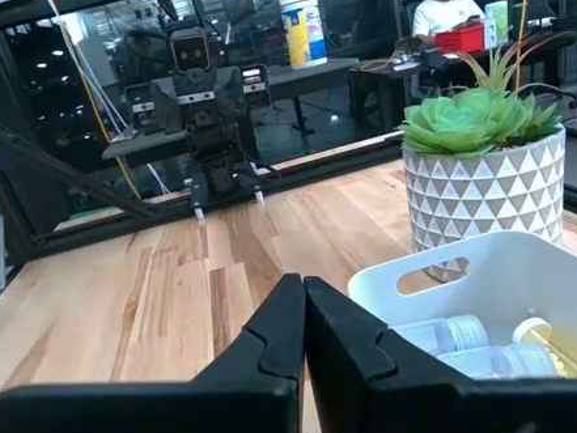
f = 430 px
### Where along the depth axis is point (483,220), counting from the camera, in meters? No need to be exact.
roughly 0.36 m

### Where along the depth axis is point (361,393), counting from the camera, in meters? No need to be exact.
roughly 0.06 m

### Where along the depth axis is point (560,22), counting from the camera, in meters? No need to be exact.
roughly 2.90 m

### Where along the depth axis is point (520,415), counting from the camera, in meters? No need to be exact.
roughly 0.04 m

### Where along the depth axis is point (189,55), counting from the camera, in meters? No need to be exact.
roughly 0.54 m

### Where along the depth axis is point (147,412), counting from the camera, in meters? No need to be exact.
roughly 0.03 m

